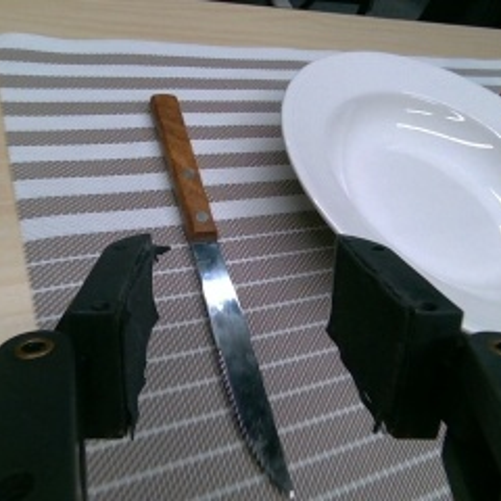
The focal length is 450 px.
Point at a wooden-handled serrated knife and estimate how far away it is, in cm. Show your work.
Location: (213, 259)
Edge pixels: (202, 302), (234, 293)
Size in pixels = √((234 − 202)² + (302 − 293)²) = 33 px
Actual size ≈ 1.5 cm
Distance from the camera = focal length × actual size / size in pixels = 450 × 1.5 / 33 = 20.5 cm
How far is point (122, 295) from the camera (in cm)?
8.1
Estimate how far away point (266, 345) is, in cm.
19.2
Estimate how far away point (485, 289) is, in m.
0.23
